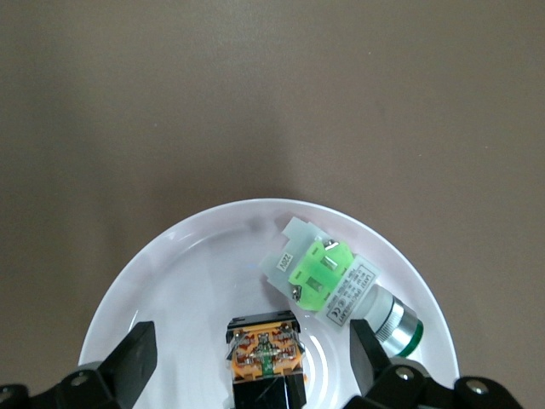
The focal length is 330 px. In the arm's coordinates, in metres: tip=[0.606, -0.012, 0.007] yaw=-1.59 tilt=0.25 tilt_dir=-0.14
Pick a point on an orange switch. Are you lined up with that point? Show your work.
Orange switch: pixel (265, 351)
Where the gripper would land: (252, 325)
Offset right in the picture ≈ 0.006 m
Offset up in the picture ≈ -0.008 m
Picture right, in the arm's axes = (cos(yaw), sin(yaw)) = (cos(-1.59), sin(-1.59)) = (-0.019, -1.000)
Picture up, in the arm's axes = (-sin(yaw), cos(yaw)) = (1.000, -0.019)
Move = offset right × picture right + offset up × picture up = 0.006 × (-0.019, -1.000) + (-0.008) × (1.000, -0.019) = (-0.008, -0.006) m
New position = tip + move = (0.606, -0.012) + (-0.008, -0.006) = (0.598, -0.018) m
Length of the move = √((-0.008)² + (-0.006)²) = 0.010 m
Lined up (within 0.02 m)? 0.010 < 0.02, so yes
